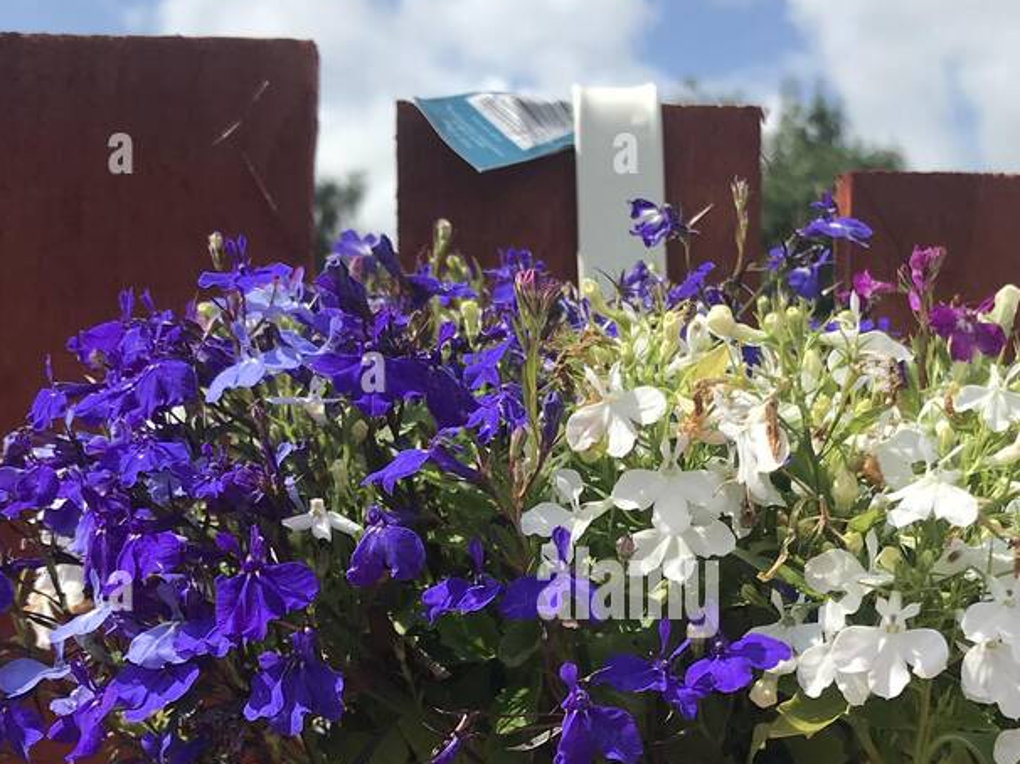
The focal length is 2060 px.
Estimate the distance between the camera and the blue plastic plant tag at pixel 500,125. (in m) Roughly 0.578 m.
